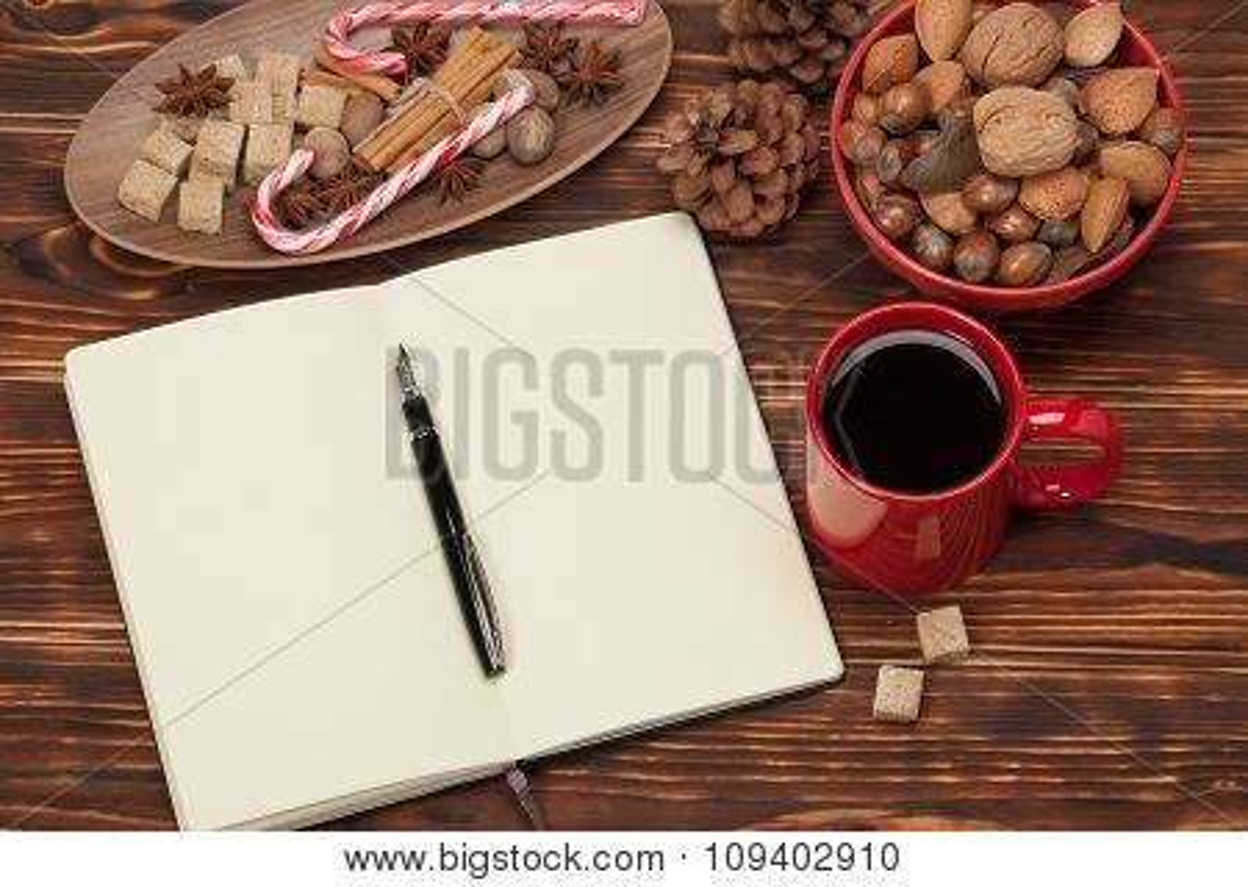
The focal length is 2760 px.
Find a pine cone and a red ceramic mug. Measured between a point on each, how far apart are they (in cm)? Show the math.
Pine cone: at (741, 156), depth ≈ 112.0 cm
Red ceramic mug: at (958, 511), depth ≈ 101.6 cm
Difference in the image plane ≈ 16.0 cm
Depth difference = 112.0 - 101.6 = 10.4 cm
Distance = sqrt(difference in the image plane^2 + depth difference^2) = sqrt(16.0^2 + 10.4^2) = 19.1 cm
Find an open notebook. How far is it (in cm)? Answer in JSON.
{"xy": [356, 555], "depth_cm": 108.9}
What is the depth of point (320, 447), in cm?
110.5
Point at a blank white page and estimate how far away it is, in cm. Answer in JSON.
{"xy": [658, 497], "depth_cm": 109.8}
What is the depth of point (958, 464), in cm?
101.7
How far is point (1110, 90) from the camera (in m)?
1.076
